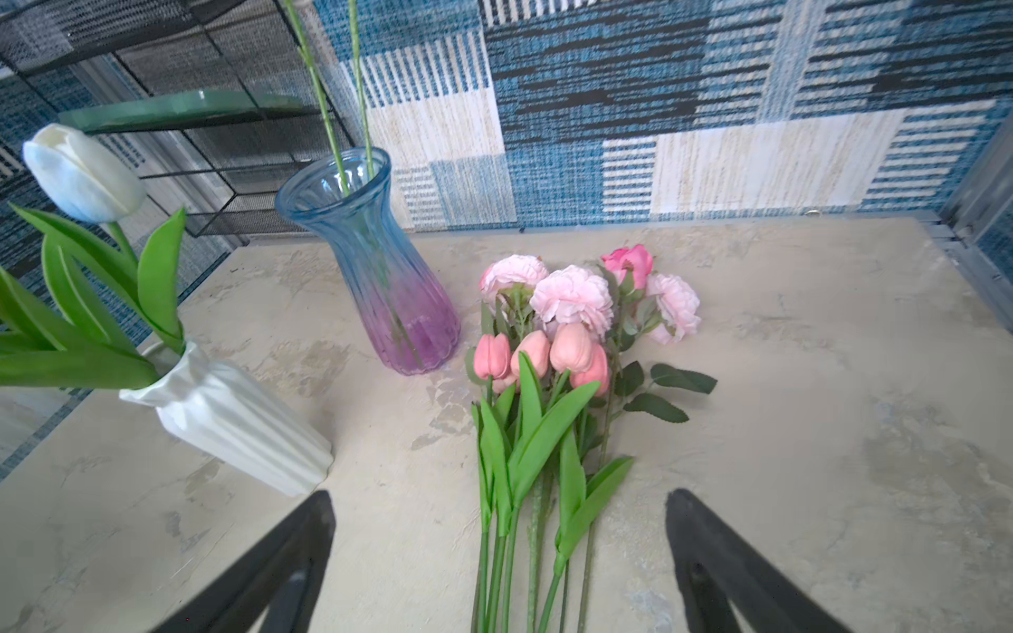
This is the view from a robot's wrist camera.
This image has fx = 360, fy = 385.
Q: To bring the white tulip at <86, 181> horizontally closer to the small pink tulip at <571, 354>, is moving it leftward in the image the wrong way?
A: yes
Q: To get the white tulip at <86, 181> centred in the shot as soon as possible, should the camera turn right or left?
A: left
